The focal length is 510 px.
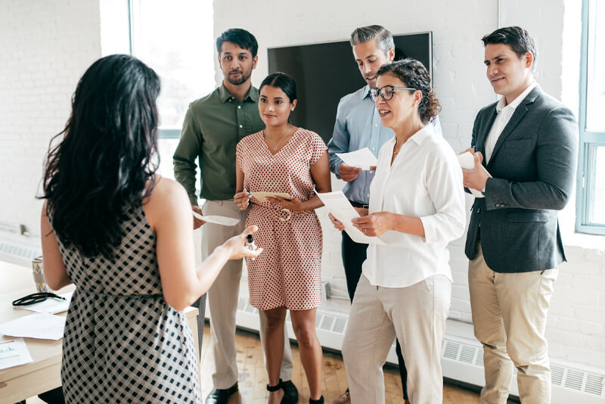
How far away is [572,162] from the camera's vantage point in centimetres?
198

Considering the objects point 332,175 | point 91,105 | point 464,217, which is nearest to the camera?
point 91,105

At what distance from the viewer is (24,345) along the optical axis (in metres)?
1.72

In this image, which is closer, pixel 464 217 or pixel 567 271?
pixel 464 217

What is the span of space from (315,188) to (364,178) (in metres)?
0.26

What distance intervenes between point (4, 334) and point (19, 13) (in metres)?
5.00

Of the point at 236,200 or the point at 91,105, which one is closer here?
the point at 91,105

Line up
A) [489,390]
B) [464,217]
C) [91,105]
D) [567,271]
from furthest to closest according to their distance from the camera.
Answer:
[567,271], [489,390], [464,217], [91,105]

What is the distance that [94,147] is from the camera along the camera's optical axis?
48.6 inches

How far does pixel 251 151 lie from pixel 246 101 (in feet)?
1.35

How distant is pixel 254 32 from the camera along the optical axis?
386 centimetres

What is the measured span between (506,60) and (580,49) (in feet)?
3.56

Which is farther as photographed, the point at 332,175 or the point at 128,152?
the point at 332,175

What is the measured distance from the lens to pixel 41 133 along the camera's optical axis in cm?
556

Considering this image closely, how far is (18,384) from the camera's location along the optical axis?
1.58m

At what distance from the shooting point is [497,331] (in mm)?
2287

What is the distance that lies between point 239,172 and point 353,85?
3.59 feet

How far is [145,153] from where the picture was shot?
1.28 meters

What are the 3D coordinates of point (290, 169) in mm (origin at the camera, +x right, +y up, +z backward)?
(-58, 162, -2494)

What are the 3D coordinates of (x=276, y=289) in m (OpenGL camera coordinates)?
(-0.13, -0.44, -2.53)

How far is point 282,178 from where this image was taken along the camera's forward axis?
2.50m

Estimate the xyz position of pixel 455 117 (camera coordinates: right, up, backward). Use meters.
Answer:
(0.93, 0.51, -3.06)

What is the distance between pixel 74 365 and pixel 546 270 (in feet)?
5.83
